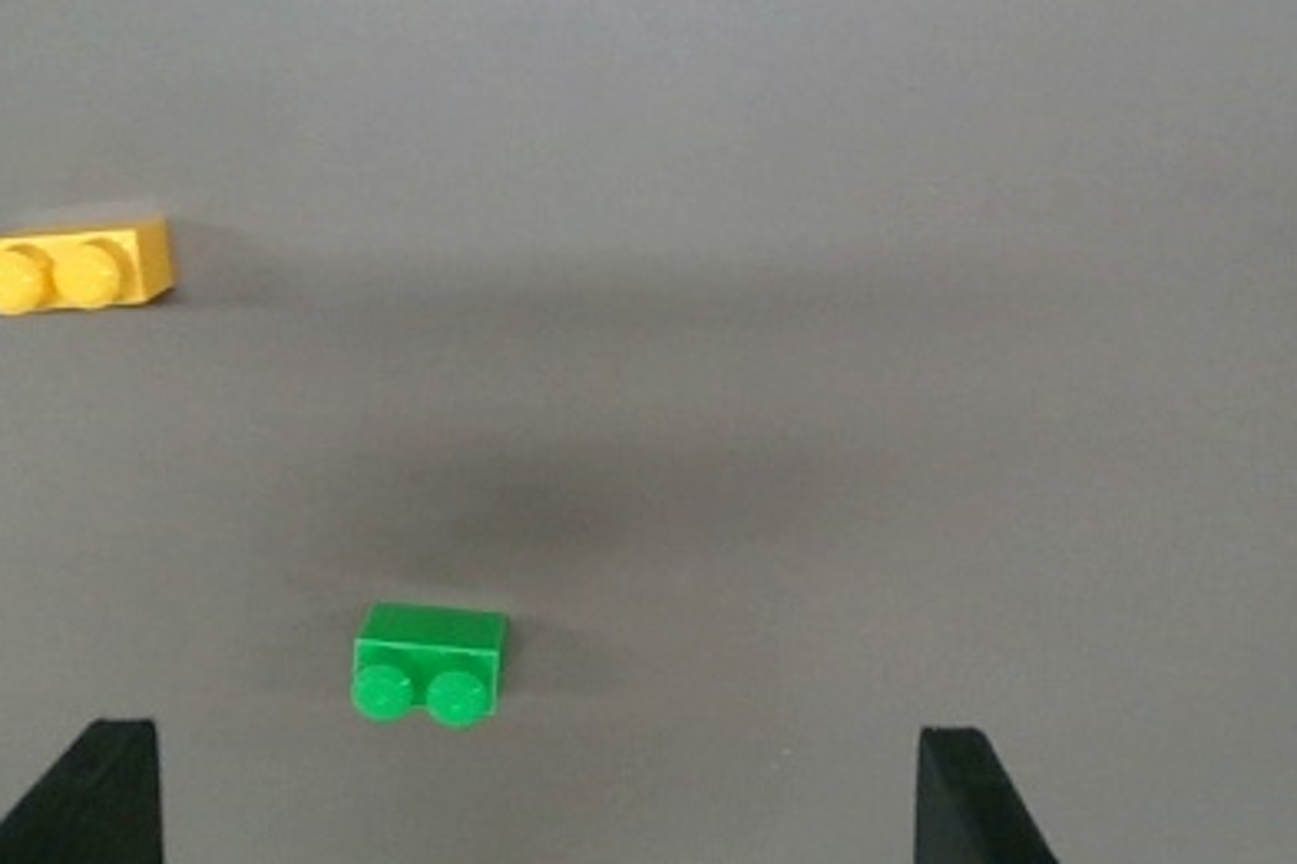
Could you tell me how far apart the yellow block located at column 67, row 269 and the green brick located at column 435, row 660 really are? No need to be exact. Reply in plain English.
They're about 225 mm apart.

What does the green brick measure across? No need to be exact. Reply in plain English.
My estimate is 64 mm.

